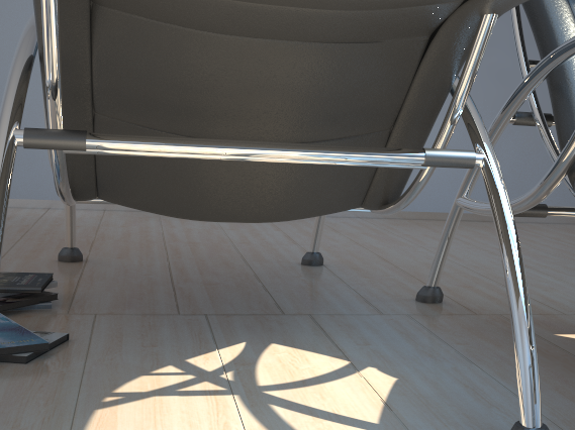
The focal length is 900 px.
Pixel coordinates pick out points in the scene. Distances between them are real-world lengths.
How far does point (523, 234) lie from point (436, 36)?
2.86m

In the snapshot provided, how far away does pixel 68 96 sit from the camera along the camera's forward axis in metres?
1.56

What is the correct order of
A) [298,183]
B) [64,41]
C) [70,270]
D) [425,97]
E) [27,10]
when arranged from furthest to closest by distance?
[27,10]
[70,270]
[298,183]
[425,97]
[64,41]

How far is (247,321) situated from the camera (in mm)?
2105

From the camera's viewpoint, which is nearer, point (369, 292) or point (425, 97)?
point (425, 97)

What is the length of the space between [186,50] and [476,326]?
1.07 metres

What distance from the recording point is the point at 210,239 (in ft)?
11.5

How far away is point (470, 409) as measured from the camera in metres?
1.50

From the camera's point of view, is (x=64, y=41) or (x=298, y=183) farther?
(x=298, y=183)

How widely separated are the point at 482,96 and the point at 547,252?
1329 mm

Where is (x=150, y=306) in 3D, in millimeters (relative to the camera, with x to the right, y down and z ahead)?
(-331, 221, 2233)

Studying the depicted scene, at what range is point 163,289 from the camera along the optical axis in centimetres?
246

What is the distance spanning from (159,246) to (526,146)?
7.55ft

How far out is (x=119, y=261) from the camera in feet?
9.45

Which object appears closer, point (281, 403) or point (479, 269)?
point (281, 403)

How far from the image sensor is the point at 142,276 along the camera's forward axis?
2.64 meters

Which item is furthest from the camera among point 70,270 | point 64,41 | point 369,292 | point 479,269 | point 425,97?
point 479,269

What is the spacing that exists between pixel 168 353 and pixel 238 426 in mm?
441

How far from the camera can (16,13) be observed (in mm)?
4217

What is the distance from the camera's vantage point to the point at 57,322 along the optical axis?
203 cm

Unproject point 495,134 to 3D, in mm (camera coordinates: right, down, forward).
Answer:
(470, -181, 1986)

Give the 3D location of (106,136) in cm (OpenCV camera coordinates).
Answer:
(-27, -12, 138)

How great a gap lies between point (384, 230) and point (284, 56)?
8.80 ft
